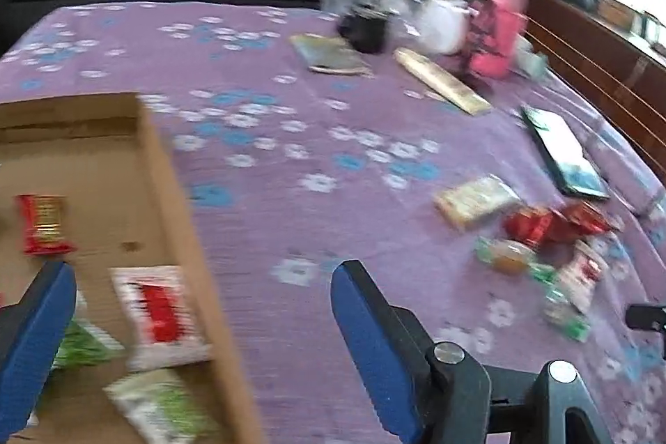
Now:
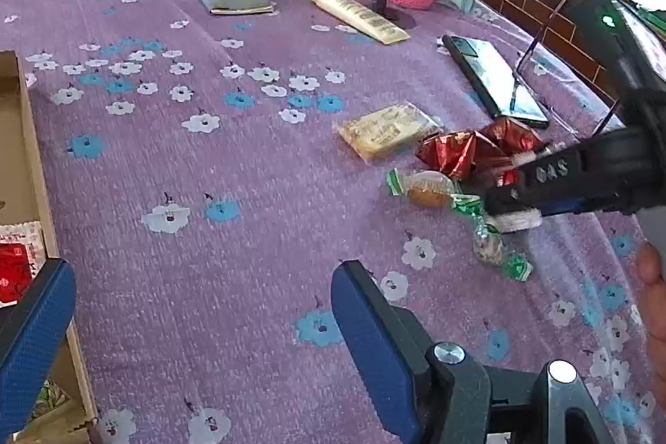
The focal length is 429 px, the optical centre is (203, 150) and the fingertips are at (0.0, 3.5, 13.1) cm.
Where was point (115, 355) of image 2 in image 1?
[257, 393]
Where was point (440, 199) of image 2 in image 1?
[520, 267]
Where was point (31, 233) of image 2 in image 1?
[170, 277]
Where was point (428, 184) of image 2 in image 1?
[511, 253]
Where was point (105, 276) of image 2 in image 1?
[242, 321]
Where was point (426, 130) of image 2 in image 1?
[509, 203]
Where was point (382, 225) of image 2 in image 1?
[473, 287]
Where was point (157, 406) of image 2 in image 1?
[294, 437]
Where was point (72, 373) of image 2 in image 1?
[224, 408]
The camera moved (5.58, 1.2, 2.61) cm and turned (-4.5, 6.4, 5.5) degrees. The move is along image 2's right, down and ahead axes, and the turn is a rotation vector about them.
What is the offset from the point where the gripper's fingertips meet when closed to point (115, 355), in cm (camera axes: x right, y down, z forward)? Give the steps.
Match in image 1: (257, 393)
Lens distortion: too large to triangulate
Depth ≈ 17.6 cm
Right of the camera ≈ -4.0 cm
Down from the camera ≈ 9.3 cm
From the fingertips = (right, down, depth) - fingertips = (-4.0, 9.3, 17.6) - (0.0, 3.5, 13.1) = (-4.0, 5.8, 4.5) cm
Would the fingertips close on that exact spot? no
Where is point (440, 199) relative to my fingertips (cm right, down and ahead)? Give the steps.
Match in image 1: (520, 267)
Lens distortion: too large to triangulate
Depth ≈ 24.3 cm
Right of the camera ≈ 15.2 cm
Down from the camera ≈ 3.1 cm
From the fingertips = (right, down, depth) - fingertips = (15.2, 3.1, 24.3) - (0.0, 3.5, 13.1) = (15.2, -0.4, 11.2) cm
Would the fingertips close on that exact spot? no
